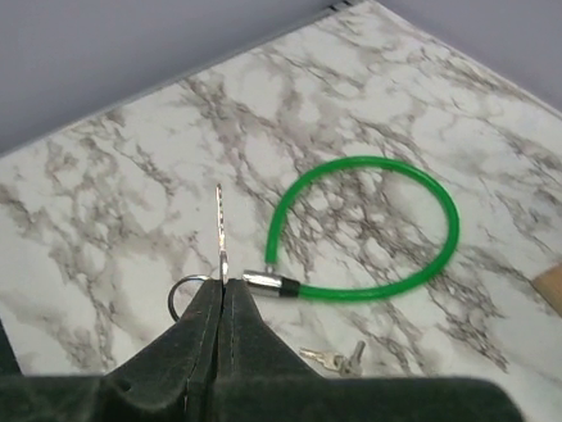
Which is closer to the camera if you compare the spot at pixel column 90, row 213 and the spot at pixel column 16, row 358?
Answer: The spot at pixel column 16, row 358.
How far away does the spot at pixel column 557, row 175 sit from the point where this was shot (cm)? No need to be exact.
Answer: 62 cm.
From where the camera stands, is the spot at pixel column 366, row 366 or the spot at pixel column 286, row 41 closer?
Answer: The spot at pixel column 366, row 366.
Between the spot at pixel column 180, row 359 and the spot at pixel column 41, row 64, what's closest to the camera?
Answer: The spot at pixel column 180, row 359.
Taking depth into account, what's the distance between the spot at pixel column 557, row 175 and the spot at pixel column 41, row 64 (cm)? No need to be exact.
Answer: 65 cm.
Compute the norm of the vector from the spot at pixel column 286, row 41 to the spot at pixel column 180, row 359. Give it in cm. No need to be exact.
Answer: 76 cm.
